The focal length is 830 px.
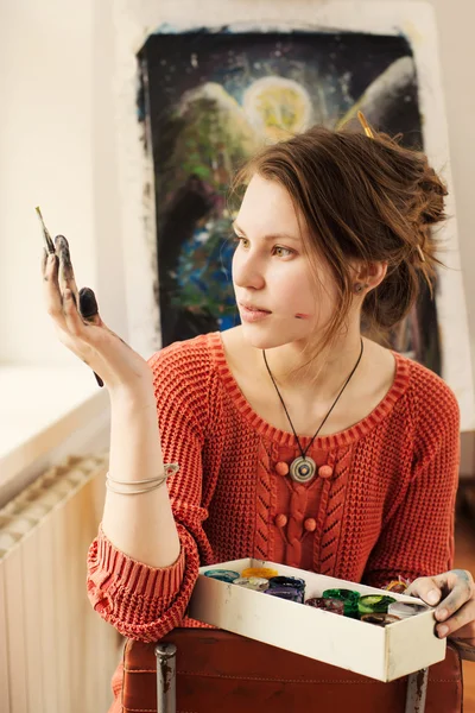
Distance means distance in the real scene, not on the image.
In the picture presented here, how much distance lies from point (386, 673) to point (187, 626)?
28 cm

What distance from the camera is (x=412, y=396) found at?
128cm

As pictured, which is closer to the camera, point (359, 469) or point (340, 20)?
point (359, 469)

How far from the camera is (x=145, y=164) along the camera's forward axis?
1806mm

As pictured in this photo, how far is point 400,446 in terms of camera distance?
127 centimetres

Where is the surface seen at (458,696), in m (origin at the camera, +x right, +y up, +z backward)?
(0.25, -0.38, -0.93)

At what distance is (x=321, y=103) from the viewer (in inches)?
73.4

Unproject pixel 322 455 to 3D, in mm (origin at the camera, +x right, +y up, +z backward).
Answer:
(123, -144, -1207)

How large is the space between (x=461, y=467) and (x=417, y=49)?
3.96 feet

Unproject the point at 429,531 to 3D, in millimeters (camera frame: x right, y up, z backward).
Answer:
(298, -273, -1298)

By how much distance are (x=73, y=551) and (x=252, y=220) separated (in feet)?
2.32

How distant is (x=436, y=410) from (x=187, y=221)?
77cm

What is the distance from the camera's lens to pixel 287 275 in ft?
3.53

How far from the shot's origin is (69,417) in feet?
4.89

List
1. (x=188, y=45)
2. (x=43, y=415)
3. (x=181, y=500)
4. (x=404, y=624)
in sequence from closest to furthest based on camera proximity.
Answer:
(x=404, y=624) < (x=181, y=500) < (x=43, y=415) < (x=188, y=45)

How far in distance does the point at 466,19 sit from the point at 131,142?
848 millimetres

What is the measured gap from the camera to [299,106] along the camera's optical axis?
1.86 meters

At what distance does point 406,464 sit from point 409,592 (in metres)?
0.29

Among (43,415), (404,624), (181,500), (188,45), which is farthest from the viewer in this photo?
(188,45)

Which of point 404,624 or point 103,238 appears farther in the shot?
point 103,238

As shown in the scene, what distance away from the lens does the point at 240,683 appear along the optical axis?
92cm

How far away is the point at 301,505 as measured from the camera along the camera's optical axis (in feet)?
3.96

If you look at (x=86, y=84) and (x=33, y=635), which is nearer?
(x=33, y=635)
